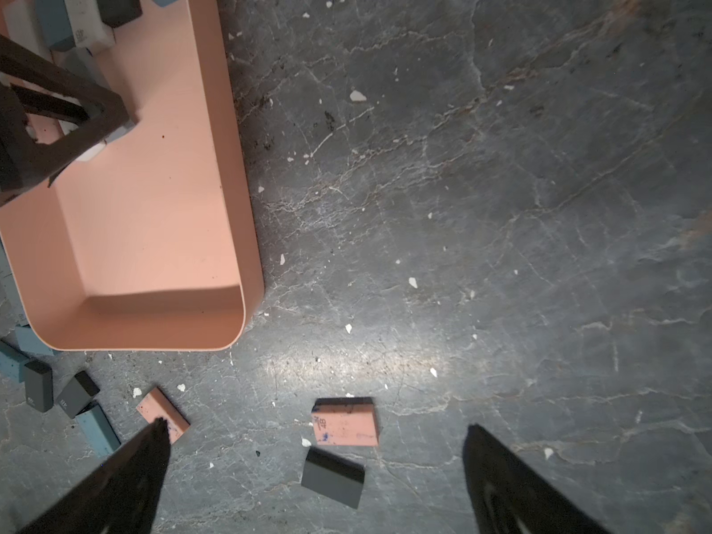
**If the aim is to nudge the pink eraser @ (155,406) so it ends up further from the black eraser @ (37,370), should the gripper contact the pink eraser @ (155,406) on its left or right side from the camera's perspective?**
left

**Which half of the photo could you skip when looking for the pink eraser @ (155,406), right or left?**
right

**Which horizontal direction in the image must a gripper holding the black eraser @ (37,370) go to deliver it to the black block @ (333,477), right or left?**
right

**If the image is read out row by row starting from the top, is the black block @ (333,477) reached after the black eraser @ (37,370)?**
yes

